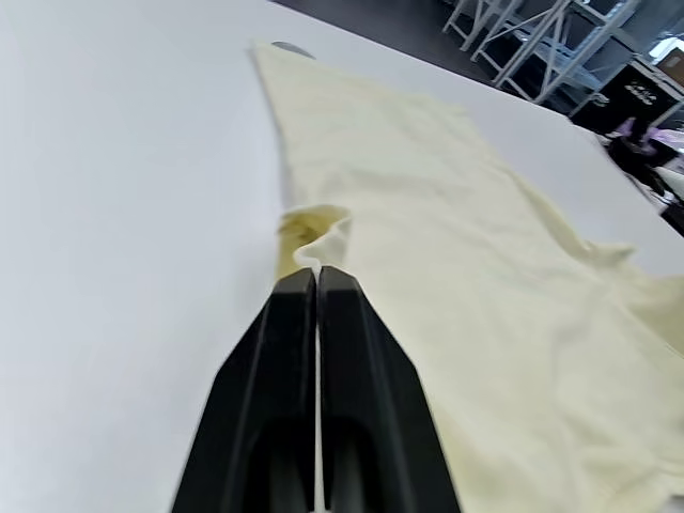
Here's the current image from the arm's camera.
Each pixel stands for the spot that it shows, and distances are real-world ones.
[INFO] point (x=413, y=137) ↔ point (x=546, y=325) distance: 9in.
[INFO] point (x=413, y=137) z-depth: 14in.
[INFO] point (x=530, y=368)/point (x=86, y=480) closer to camera: Point (x=86, y=480).
[INFO] estimated depth of point (x=284, y=143): 10in.
[INFO] point (x=546, y=325) depth: 10in.
[INFO] which farther point (x=106, y=376) vs point (x=556, y=309): Point (x=556, y=309).
[INFO] measured distance point (x=556, y=309) to point (x=106, y=376): 12in.
